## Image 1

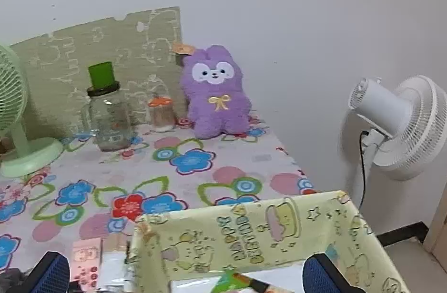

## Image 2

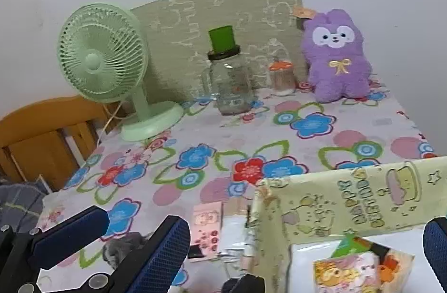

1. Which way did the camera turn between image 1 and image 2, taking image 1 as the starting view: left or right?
left
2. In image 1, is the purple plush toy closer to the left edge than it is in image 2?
yes
